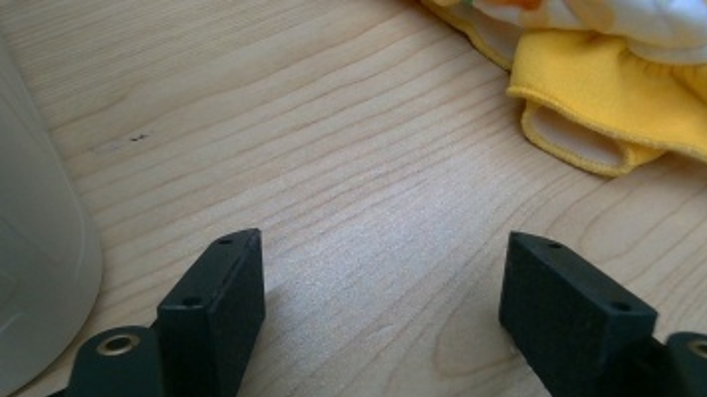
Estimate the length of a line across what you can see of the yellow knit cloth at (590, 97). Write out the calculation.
Physical size ≈ 3.8 cm
Endpoints: (579, 166), (601, 35)
Size in the image = sqrt((601 - 579)^2 + (166 - 35)^2) = 133 px
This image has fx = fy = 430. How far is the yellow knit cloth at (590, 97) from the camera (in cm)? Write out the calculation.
Depth = focal length * physical size / size in the image = 430 * 3.8 / 133 = 12.3 cm
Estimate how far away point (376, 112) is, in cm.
14.2
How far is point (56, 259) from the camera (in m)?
0.089
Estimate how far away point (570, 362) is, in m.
0.071
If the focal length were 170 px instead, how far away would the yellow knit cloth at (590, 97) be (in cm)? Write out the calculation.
Depth = focal length * physical size / size in the image = 170 * 3.8 / 133 = 4.9 cm
